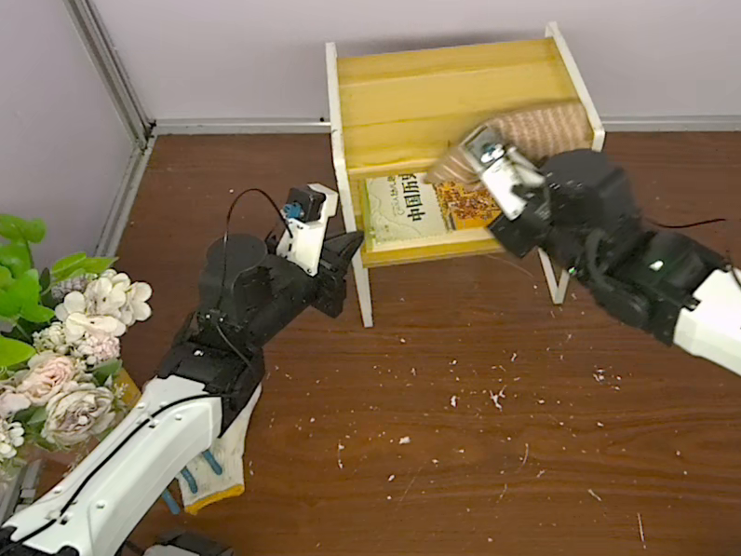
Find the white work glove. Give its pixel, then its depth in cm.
(219, 473), 84.0 cm
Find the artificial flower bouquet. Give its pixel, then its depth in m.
(42, 327), 0.662 m
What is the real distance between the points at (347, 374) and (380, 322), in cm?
9.2
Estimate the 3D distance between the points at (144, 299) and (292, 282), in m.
0.158
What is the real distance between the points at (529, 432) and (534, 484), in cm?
6.6
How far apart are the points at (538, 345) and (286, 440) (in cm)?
36.8
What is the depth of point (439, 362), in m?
0.948
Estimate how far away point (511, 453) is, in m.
0.864
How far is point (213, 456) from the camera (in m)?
0.854
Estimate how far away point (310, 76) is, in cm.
79.1
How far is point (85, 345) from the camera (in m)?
0.660
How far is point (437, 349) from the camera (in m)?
0.957
